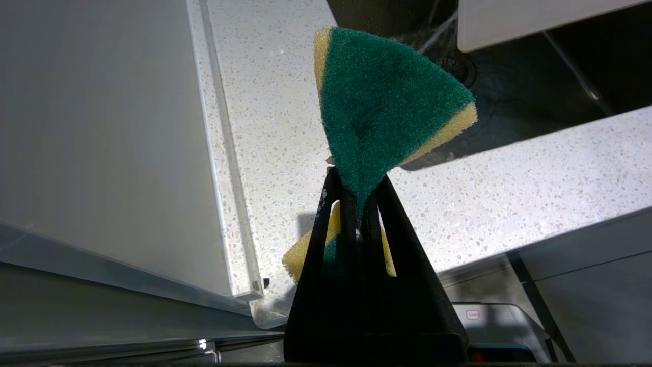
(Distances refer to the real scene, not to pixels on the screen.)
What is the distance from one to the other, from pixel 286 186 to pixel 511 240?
0.713ft

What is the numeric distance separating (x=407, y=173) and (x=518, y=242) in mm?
118

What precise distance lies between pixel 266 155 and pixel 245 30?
0.192 m

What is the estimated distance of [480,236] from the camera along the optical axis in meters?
0.301

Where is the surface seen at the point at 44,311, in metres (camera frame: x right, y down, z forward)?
(-0.105, 0.046, 0.121)

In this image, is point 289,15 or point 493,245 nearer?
point 493,245

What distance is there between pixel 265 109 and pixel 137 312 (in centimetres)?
25.5

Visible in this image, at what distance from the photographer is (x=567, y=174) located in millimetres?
324

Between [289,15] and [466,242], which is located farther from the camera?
[289,15]

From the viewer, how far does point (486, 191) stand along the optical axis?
0.319m

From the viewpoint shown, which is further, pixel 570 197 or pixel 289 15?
pixel 289 15

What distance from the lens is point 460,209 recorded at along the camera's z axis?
0.313m

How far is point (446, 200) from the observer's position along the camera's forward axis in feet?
1.039

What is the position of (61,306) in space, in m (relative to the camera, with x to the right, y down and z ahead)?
(-0.104, 0.046, 0.129)

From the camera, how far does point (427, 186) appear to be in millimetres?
323

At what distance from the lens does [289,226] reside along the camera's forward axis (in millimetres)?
314

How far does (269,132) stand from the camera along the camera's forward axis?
1.184 ft
